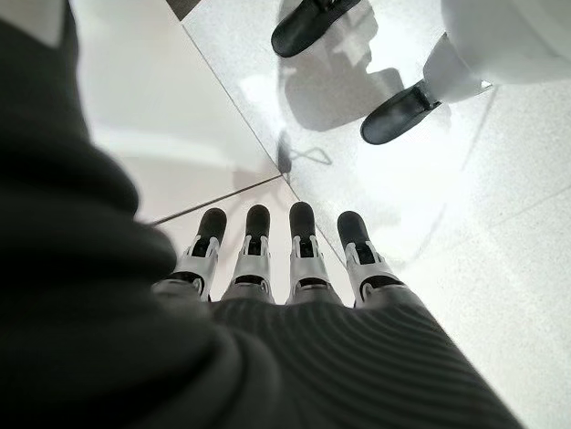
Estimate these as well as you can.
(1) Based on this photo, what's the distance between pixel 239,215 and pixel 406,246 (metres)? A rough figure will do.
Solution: 0.38
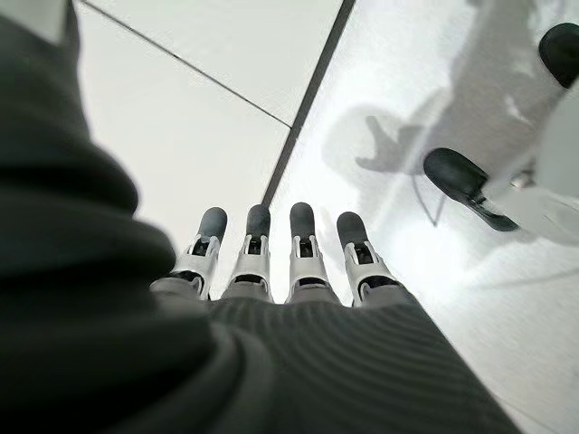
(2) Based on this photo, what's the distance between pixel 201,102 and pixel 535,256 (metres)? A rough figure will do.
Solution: 0.56
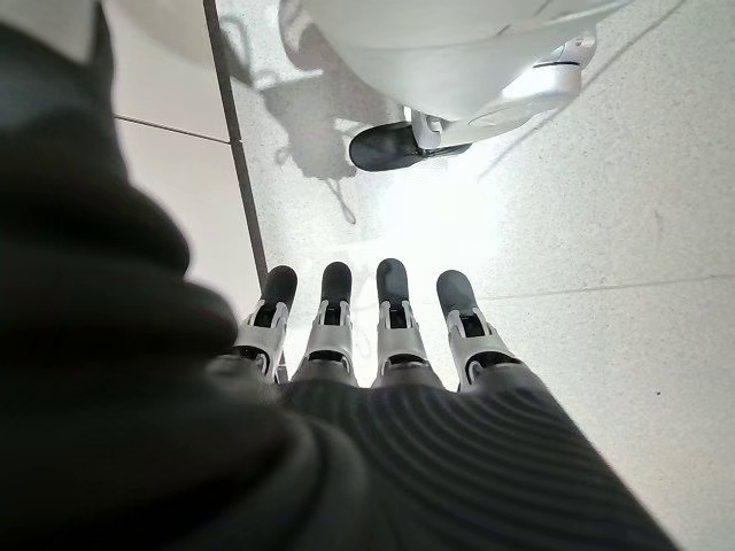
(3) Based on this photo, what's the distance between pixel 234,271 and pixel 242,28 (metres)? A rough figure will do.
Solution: 0.35
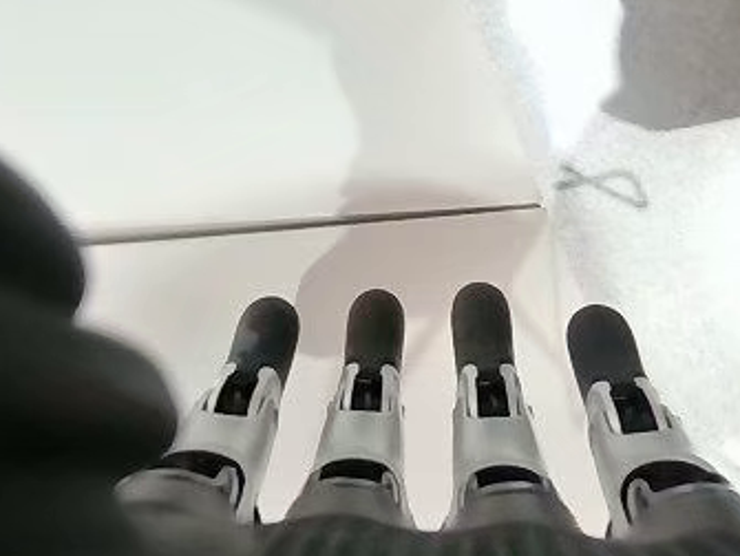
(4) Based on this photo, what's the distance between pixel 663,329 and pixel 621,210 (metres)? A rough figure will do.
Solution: 0.10
